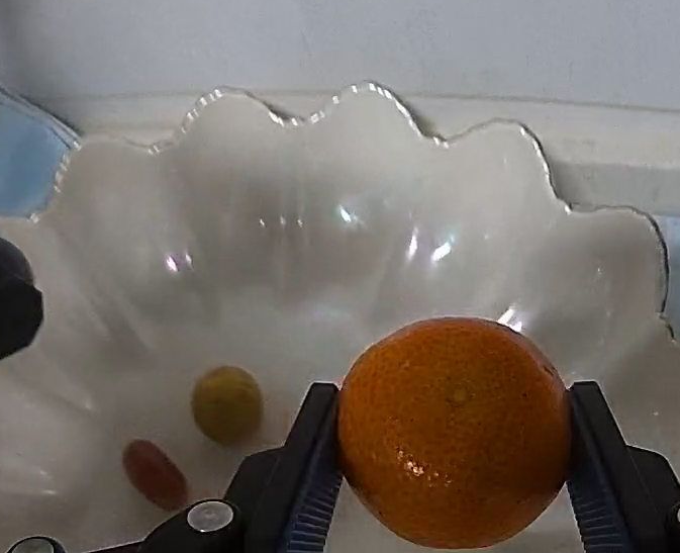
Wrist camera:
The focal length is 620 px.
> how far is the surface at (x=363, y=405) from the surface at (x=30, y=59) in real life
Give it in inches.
approximately 10.7 inches
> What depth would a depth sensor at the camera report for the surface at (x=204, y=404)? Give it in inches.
approximately 8.5 inches
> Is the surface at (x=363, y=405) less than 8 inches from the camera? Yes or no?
yes
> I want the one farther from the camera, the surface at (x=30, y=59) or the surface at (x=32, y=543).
the surface at (x=30, y=59)
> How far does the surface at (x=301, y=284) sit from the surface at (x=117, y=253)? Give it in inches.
approximately 3.2 inches
